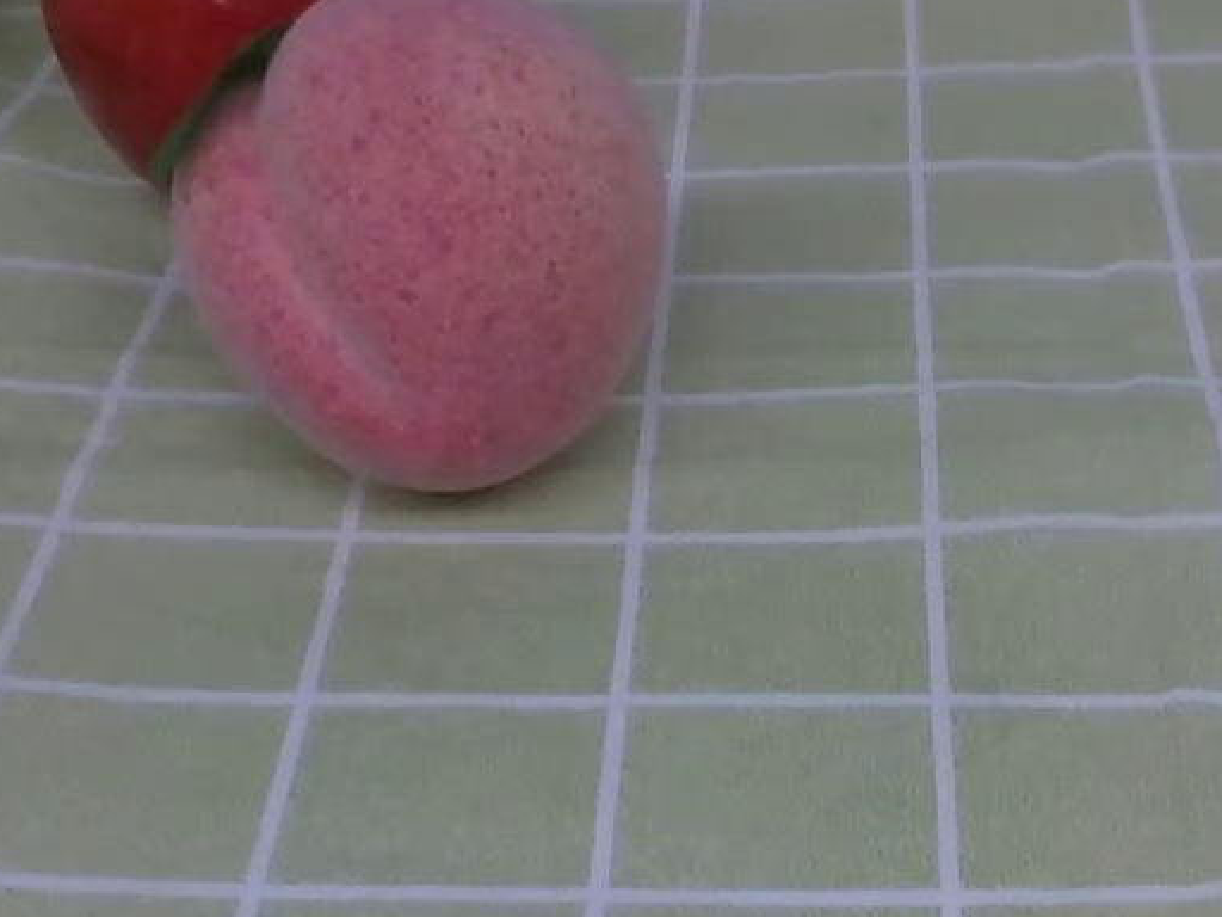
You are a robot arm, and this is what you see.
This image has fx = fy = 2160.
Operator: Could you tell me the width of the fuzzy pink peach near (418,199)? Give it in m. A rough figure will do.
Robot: 0.07 m
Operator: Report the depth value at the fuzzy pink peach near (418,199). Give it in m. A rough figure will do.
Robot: 0.32 m
